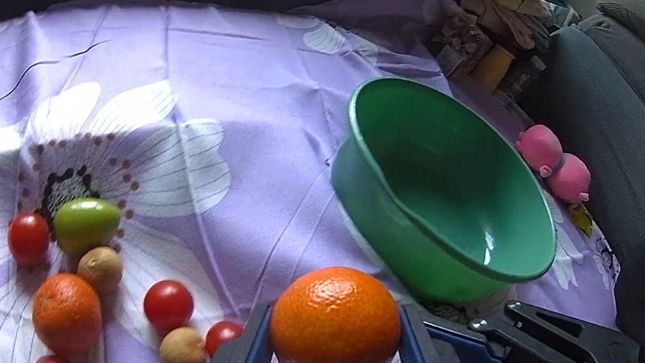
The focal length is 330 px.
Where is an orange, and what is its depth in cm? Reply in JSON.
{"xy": [335, 327], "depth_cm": 9.4}
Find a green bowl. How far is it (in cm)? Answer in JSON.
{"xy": [496, 277], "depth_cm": 17.6}
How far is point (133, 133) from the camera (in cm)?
18.5
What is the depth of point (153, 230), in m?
0.183
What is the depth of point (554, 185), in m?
0.525
